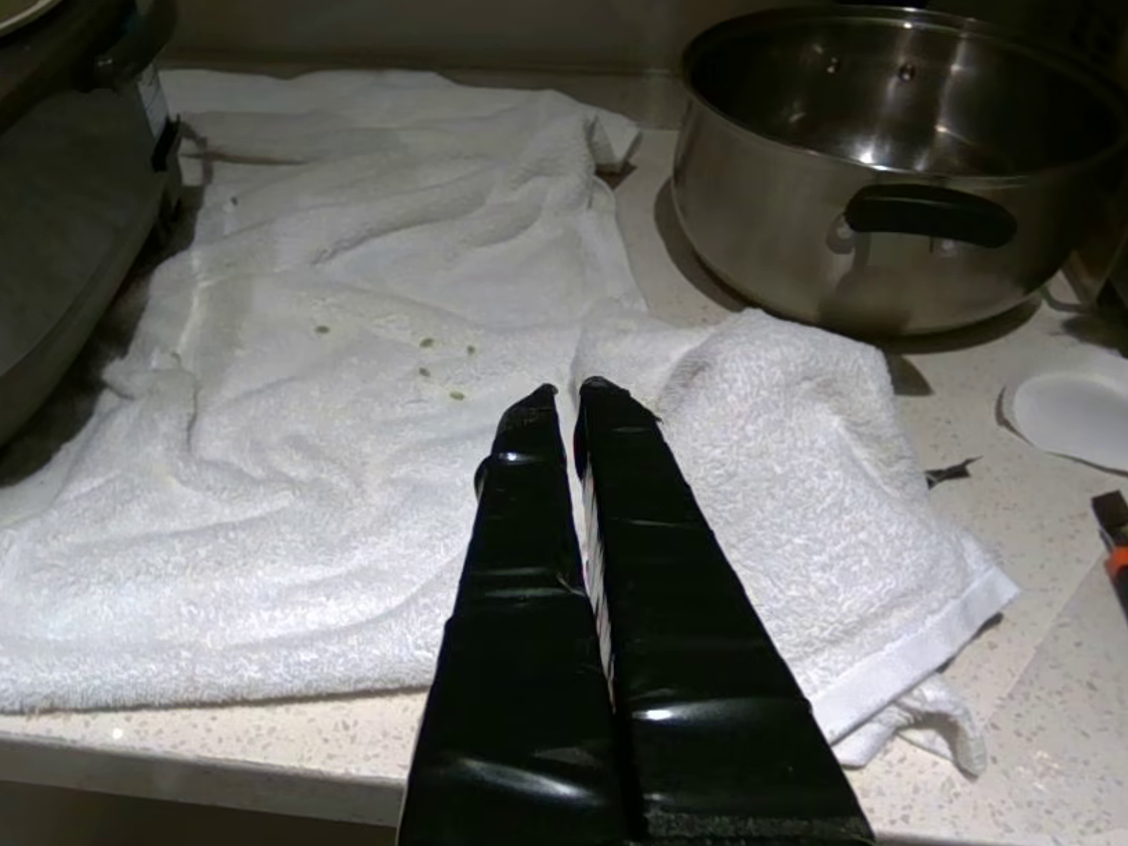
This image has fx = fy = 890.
For the pot at (915, 231), is its width over 7 inches?
Answer: Yes
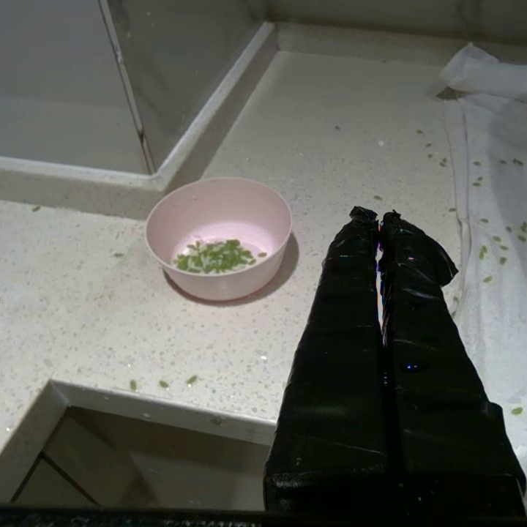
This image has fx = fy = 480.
For the small pink bowl at (228, 207), is its width over 7 inches?
Answer: No
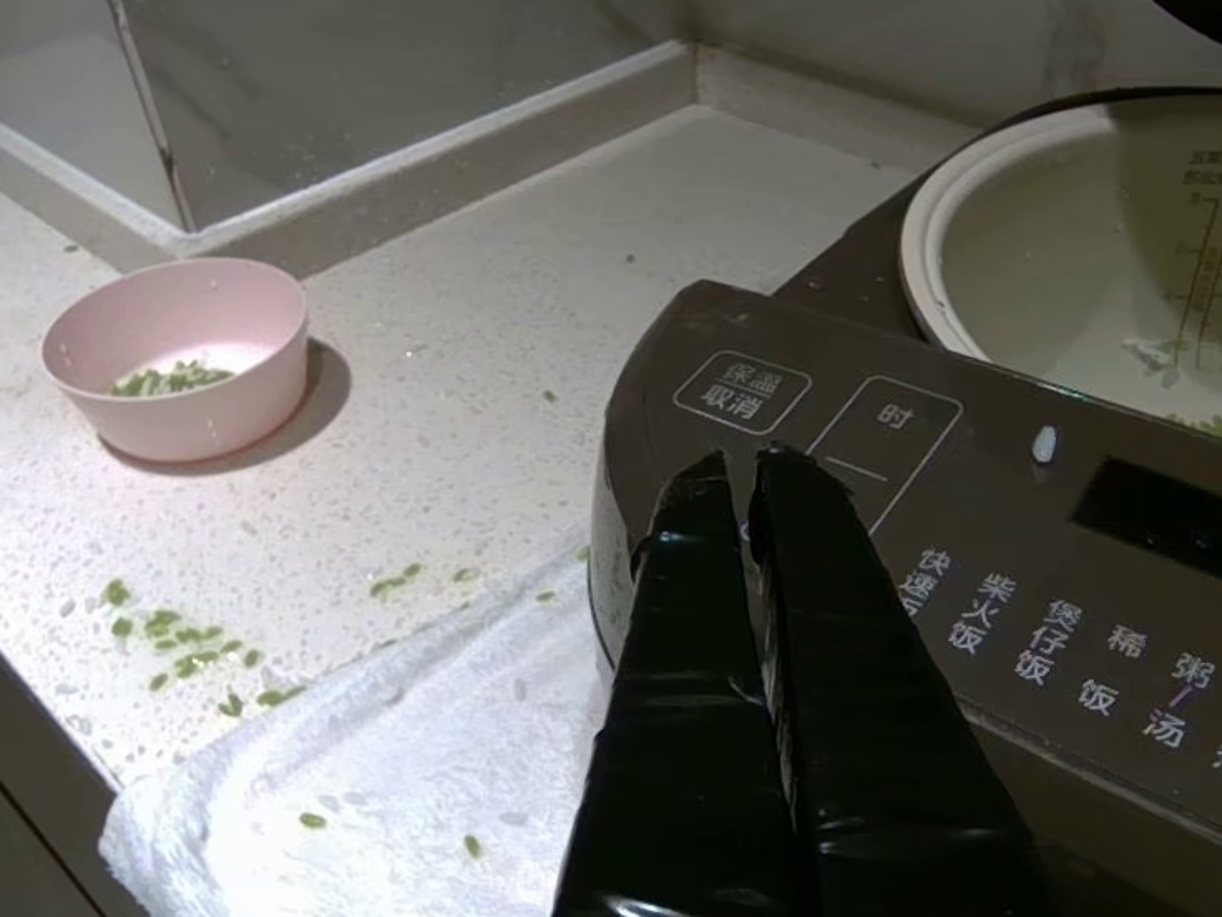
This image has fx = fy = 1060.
For the bowl at (200, 311), is its width over 10 inches?
Answer: No
